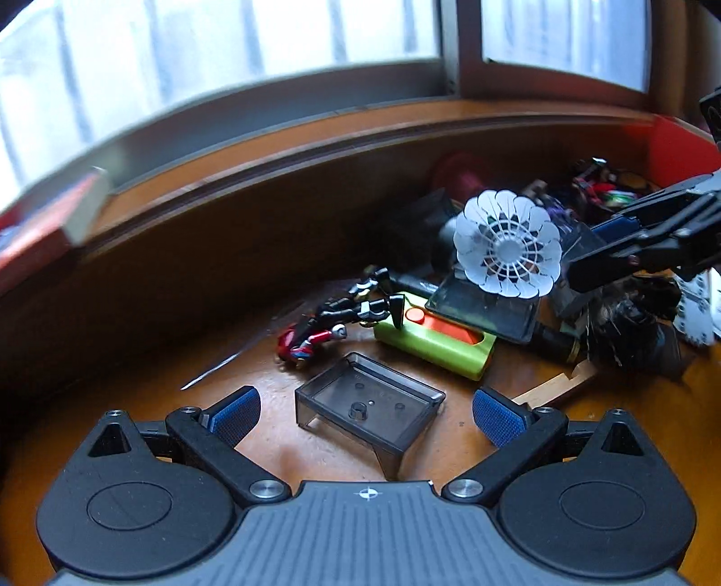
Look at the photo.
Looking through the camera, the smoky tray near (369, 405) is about 17 cm away.
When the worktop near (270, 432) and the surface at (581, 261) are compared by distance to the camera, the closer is the surface at (581, 261).
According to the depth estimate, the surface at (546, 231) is 17 cm from the camera.
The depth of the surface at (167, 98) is 30 cm.
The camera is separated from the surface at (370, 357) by 20 cm.
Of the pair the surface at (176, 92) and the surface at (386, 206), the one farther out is the surface at (176, 92).
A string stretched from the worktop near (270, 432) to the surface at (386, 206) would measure 18 cm.
